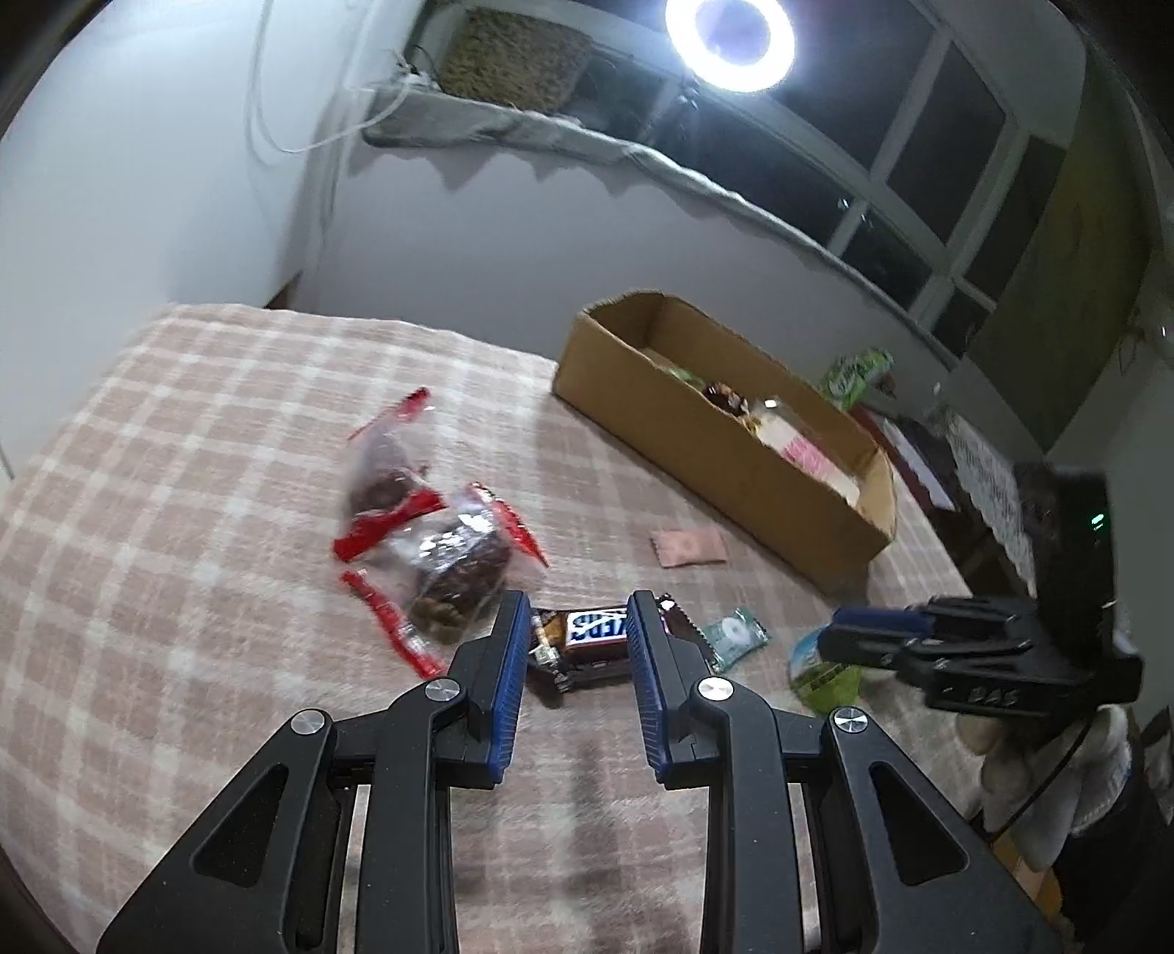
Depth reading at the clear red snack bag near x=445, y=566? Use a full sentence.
The range from the camera to the clear red snack bag near x=445, y=566 is 166 mm.
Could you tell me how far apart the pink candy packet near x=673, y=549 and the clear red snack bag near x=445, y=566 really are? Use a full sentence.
A string stretched from the pink candy packet near x=673, y=549 to the clear red snack bag near x=445, y=566 would measure 132 mm.
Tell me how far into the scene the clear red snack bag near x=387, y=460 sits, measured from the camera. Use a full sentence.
Relative to the camera, the clear red snack bag near x=387, y=460 sits at a depth of 172 mm.
